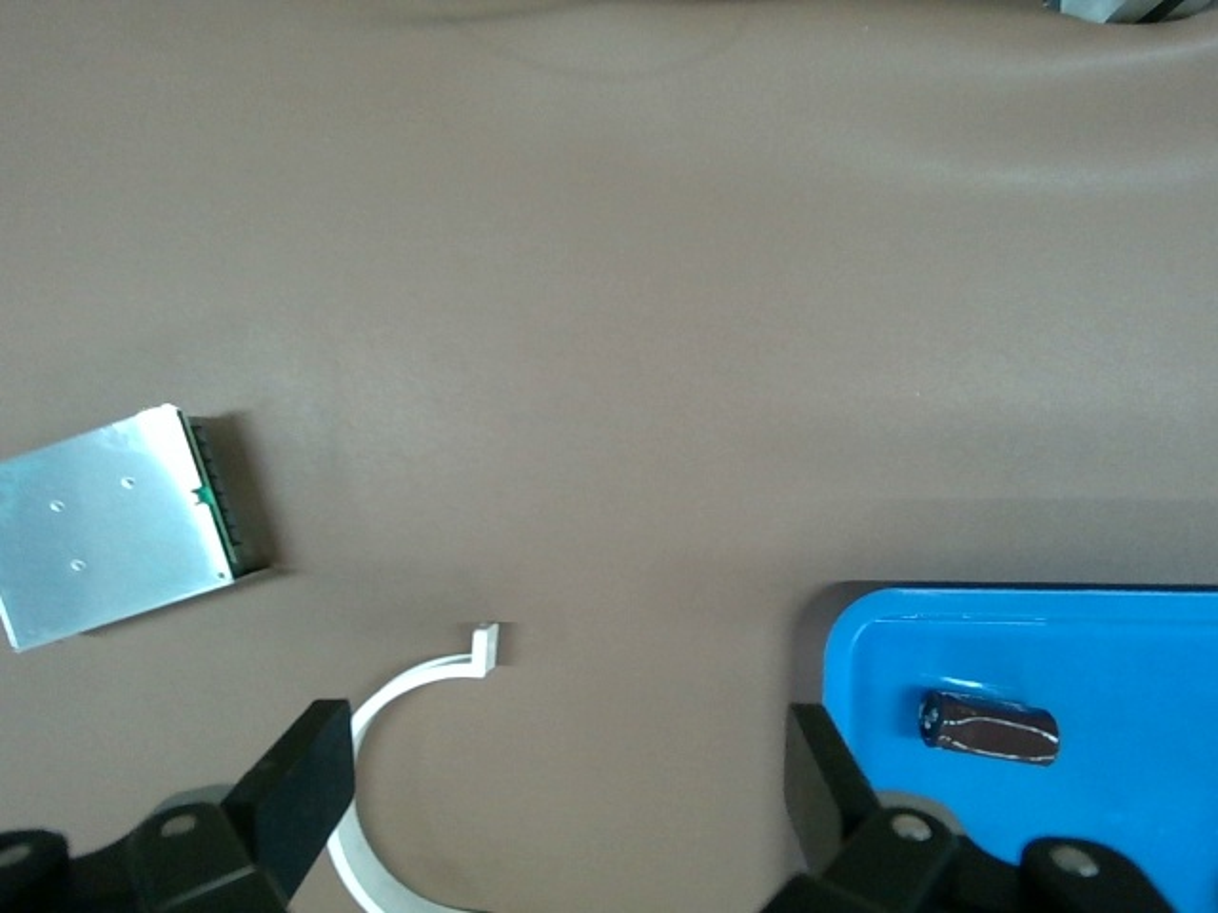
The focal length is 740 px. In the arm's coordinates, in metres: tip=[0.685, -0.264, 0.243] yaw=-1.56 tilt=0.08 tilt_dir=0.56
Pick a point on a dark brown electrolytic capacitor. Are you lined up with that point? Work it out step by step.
Dark brown electrolytic capacitor: pixel (965, 723)
Going straight down, the gripper lands at: (616, 568)
Error right in the picture ≈ 0.181 m
Error up in the picture ≈ -0.080 m
Picture right, in the arm's axes = (cos(yaw), sin(yaw)) = (cos(-1.56), sin(-1.56)) = (0.011, -1.000)
Picture up, in the arm's axes = (-sin(yaw), cos(yaw)) = (1.000, 0.011)
Move = error right · picture right + error up · picture up = 0.181 · (0.011, -1.000) + (-0.080) · (1.000, 0.011) = (-0.078, -0.182) m
Target = tip + move = (0.685, -0.264) + (-0.078, -0.182) = (0.607, -0.446) m
Distance to move = √((-0.078)² + (-0.182)²) = 0.198 m
Lined up (within 0.02 m)? 0.198 ≥ 0.02, so no
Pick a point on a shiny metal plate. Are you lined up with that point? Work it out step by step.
Shiny metal plate: pixel (111, 524)
Going straight down, the gripper lands at: (616, 568)
Error right in the picture ≈ -0.265 m
Error up in the picture ≈ 0.031 m
Picture right, in the arm's axes = (cos(yaw), sin(yaw)) = (cos(-1.56), sin(-1.56)) = (0.011, -1.000)
Picture up, in the arm's axes = (-sin(yaw), cos(yaw)) = (1.000, 0.011)
Move = error right · picture right + error up · picture up = -0.265 · (0.011, -1.000) + 0.031 · (1.000, 0.011) = (0.028, 0.265) m
Target = tip + move = (0.685, -0.264) + (0.028, 0.265) = (0.713, 0.001) m
Distance to move = √(0.028² + 0.265²) = 0.266 m
Lined up (within 0.02 m)? 0.266 ≥ 0.02, so no
